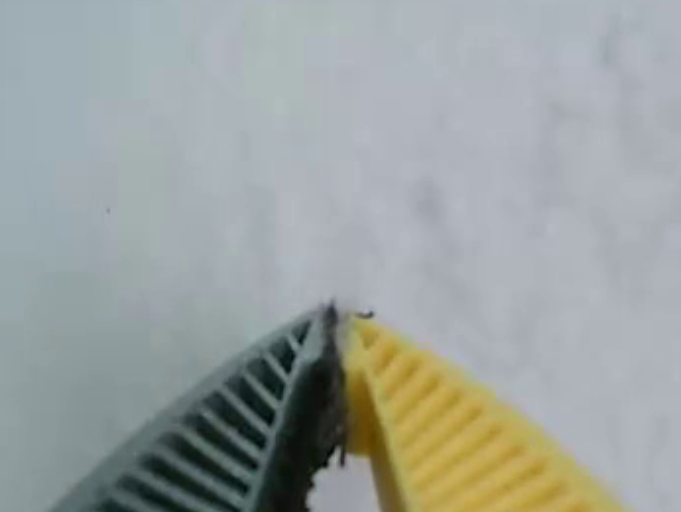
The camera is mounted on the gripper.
### For my depth test, please say which of the point at x=500, y=357 and the point at x=113, y=205 is the farther object.
point at x=113, y=205

### Say the depth of the point at x=475, y=150. Measure in meters. Leave out the unit.
0.192

### I'd like to know the distance between the point at x=113, y=205 and the point at x=500, y=357. Measure in meters. Leave out the unit.
0.097

